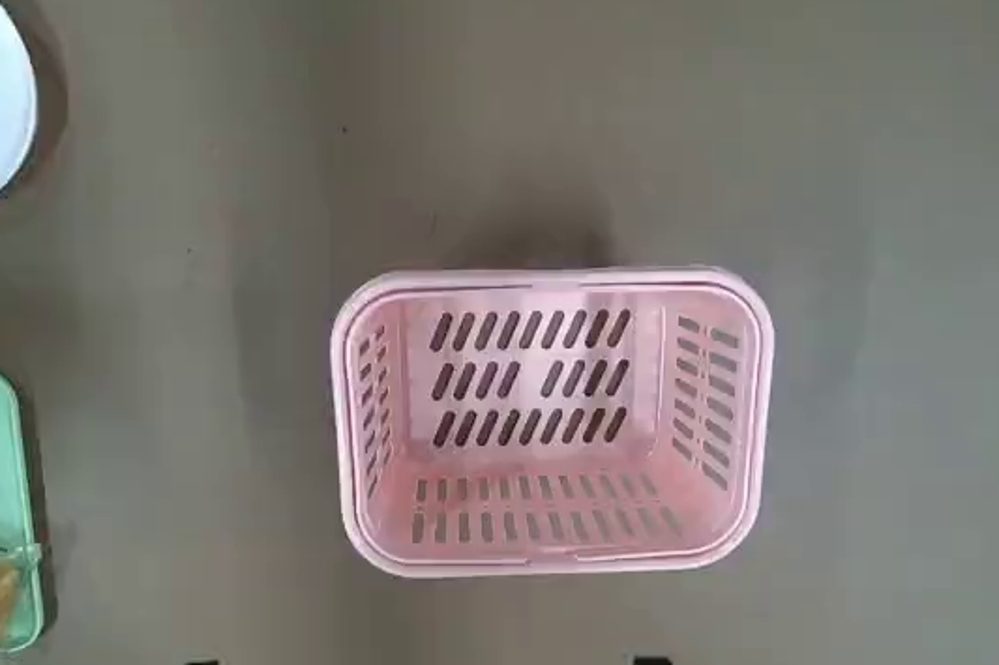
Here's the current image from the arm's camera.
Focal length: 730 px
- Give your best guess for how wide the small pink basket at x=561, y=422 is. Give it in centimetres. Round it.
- 20cm
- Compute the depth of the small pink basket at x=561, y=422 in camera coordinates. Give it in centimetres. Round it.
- 62cm
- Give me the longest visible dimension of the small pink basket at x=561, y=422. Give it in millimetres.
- 275mm
